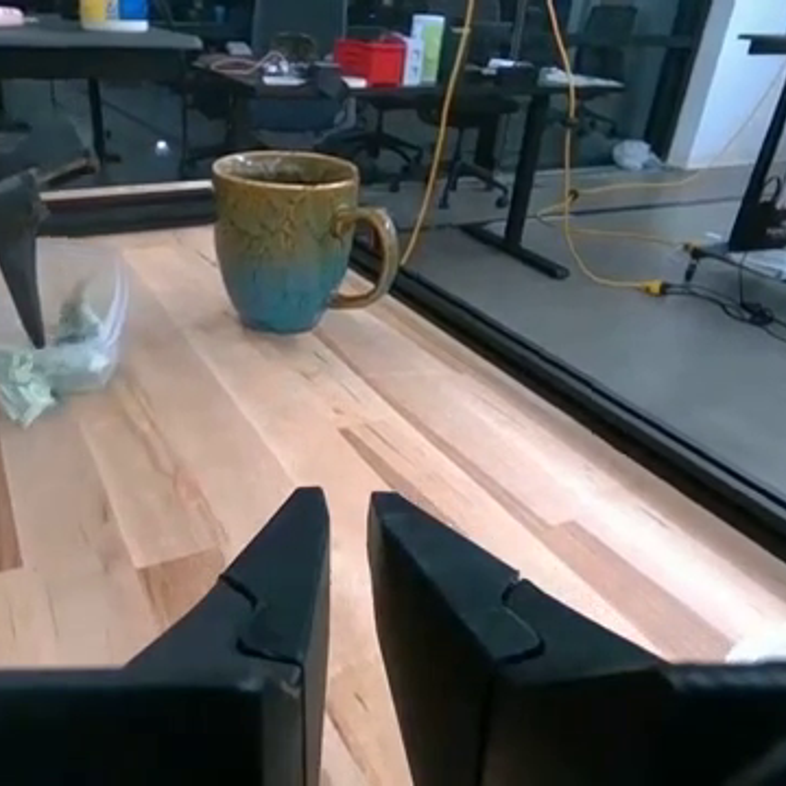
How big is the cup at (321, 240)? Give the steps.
Physical size ≈ 12.4 cm
Edge pixels: (215, 244), (396, 238)
Size in the image = √((396 - 215)² + (244 - 238)²) = 181 px
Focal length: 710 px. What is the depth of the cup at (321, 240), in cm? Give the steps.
Depth = focal length · physical size / size in the image = 710 · 12.4 / 181 = 48.6 cm
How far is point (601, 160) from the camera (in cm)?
463.5
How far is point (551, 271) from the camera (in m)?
3.195
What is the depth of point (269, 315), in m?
0.506
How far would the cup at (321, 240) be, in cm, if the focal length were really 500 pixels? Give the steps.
Depth = focal length · physical size / size in the image = 500 · 12.4 / 181 = 34.3 cm
